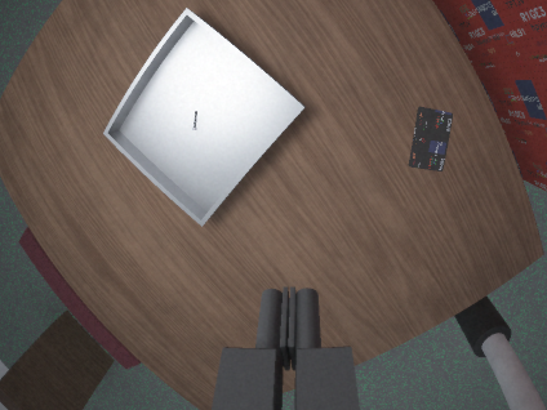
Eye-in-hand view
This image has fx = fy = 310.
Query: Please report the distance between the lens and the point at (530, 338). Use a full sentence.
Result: The distance from the camera to the point at (530, 338) is 1.327 meters.
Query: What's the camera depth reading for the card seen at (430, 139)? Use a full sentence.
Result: In this image, the depth of the card seen at (430, 139) is roughly 0.378 meters.
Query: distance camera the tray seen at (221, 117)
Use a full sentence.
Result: Seen from the camera, the tray seen at (221, 117) lies at a depth of 0.410 meters.
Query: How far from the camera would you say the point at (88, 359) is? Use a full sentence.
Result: The camera sees the point at (88, 359) at a depth of 1.663 meters.
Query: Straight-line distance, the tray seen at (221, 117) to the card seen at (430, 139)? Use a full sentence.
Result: The card seen at (430, 139) lies at a distance from the tray seen at (221, 117) of about 0.290 meters.
